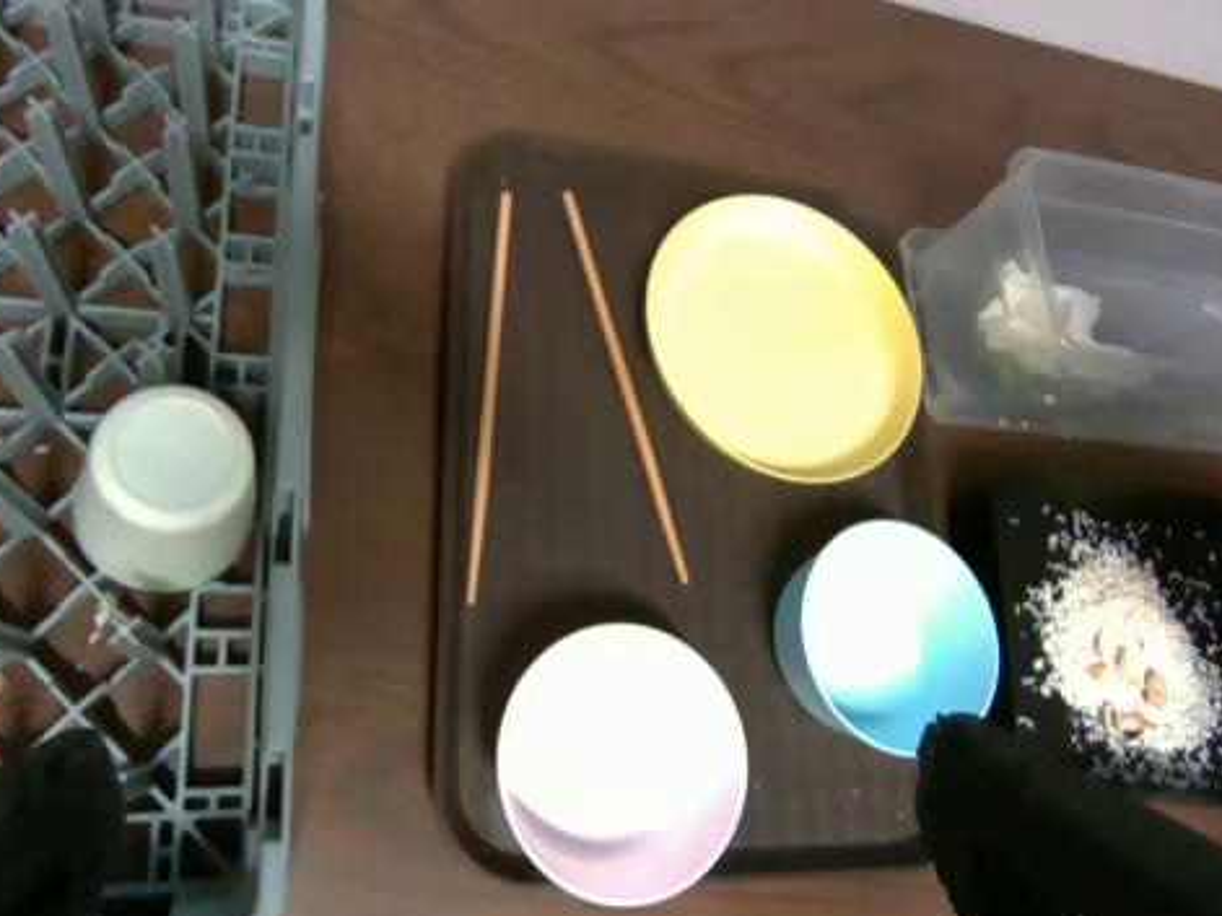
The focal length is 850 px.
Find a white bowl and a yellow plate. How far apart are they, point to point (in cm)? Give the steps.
White bowl: pixel (164, 489), depth ≈ 30.2 cm
Yellow plate: pixel (787, 349), depth ≈ 51.6 cm
Offset in the image plane ≈ 30.6 cm
Depth offset = 51.6 - 30.2 = 21.4 cm
Straight-line distance = sqrt(offset in the image plane^2 + depth offset^2) = sqrt(30.6^2 + 21.4^2) = 37.3 cm
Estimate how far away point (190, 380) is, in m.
0.41
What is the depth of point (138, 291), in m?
0.41
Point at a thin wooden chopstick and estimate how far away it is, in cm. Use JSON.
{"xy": [572, 211], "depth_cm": 50.3}
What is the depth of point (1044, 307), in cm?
45.7
